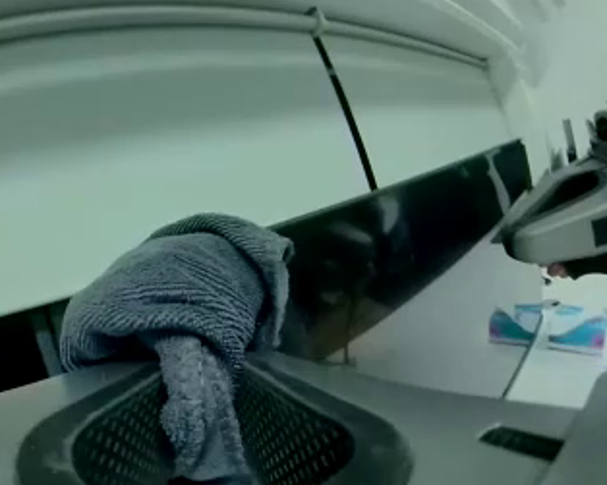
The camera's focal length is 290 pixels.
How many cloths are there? There is one cloth.
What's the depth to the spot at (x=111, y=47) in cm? 44.3 cm
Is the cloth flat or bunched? Bunched up
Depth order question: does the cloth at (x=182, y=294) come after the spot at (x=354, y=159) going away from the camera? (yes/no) No
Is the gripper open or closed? Closed on a cloth
